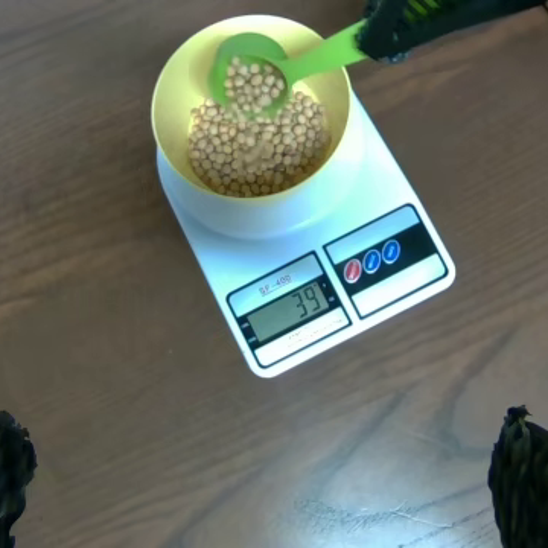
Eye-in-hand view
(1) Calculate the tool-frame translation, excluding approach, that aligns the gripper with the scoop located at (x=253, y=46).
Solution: 0.2 in left, 2.6 in up
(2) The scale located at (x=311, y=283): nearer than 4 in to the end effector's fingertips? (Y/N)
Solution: N
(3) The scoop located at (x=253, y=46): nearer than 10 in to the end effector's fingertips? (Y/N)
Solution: Y
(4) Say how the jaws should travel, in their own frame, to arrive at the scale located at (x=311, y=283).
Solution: 1.2 in right, 3.1 in down, 8.7 in forward
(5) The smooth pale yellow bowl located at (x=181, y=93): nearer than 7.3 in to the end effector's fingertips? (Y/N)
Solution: N
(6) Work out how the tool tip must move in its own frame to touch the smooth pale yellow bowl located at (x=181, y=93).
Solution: 2.1 in left, 1.5 in up, 10.4 in forward
